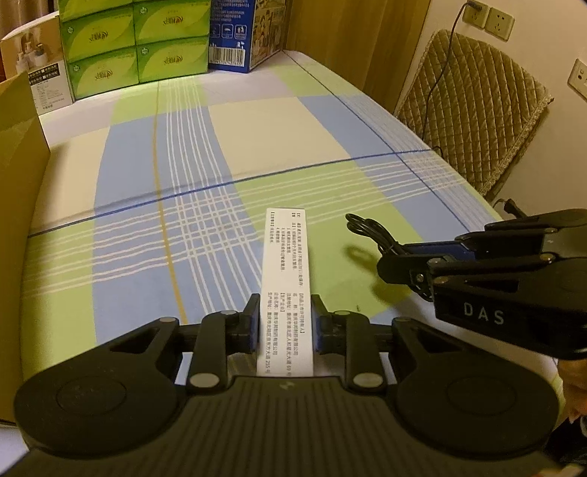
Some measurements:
Need the closer of the spot at pixel (x=181, y=281) and the spot at pixel (x=525, y=260) to the camera.

The spot at pixel (x=525, y=260).

Which one is more distant from the lens: the spot at pixel (x=150, y=291) or the spot at pixel (x=293, y=313)?

The spot at pixel (x=150, y=291).

I'd like to know the distance between the spot at pixel (x=150, y=291) and the spot at pixel (x=293, y=313). [millimetres]

119 millimeters.

Estimate the distance between the camera and the spot at pixel (x=142, y=105). [millimetres]

351 millimeters.

how far away is the spot at pixel (x=395, y=207) from the camera in this shot
[millimetres]

284 millimeters.

What distance is the spot at pixel (x=163, y=104) from the camera at, in millimetres?

355 millimeters.

